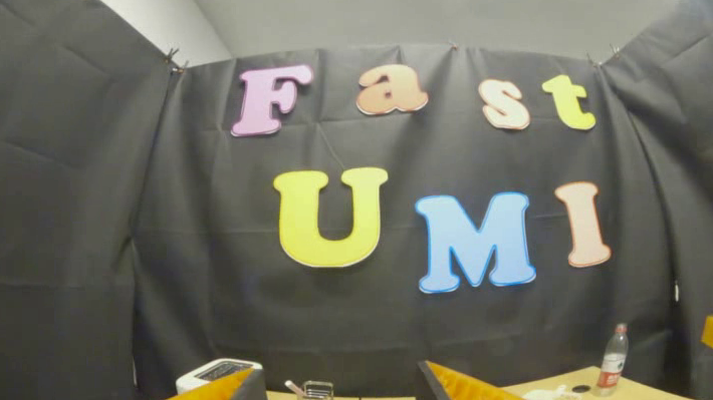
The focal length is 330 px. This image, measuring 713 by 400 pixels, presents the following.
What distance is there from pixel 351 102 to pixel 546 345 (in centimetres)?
114.5

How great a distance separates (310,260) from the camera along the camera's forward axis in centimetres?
91.4

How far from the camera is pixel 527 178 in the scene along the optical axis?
0.974 meters

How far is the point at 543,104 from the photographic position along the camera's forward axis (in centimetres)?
107.8

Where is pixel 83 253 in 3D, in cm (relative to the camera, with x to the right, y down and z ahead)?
(-80.3, 17.2, 68.1)

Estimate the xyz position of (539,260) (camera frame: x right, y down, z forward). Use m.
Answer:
(0.576, 0.208, 0.873)

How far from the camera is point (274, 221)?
95.6cm

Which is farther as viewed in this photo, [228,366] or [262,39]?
[262,39]

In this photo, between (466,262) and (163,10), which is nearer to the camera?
(466,262)

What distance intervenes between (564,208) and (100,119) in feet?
5.423

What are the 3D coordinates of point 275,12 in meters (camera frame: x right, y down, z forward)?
(-0.679, -1.866, 2.285)

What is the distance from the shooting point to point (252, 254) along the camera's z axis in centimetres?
92.5

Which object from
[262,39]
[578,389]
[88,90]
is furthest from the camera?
[262,39]

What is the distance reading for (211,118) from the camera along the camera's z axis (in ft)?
3.691

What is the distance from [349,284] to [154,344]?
71.5 cm

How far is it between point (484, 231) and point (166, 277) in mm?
1029

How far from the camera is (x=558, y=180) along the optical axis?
0.964 metres

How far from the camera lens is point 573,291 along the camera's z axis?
0.821 metres

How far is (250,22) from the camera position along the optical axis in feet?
7.751

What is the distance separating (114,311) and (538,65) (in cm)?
194.2

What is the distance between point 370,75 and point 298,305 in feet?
3.151

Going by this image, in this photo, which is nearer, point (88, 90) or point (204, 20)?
point (88, 90)

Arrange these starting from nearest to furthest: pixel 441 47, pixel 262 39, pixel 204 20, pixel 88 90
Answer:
pixel 88 90 < pixel 441 47 < pixel 204 20 < pixel 262 39
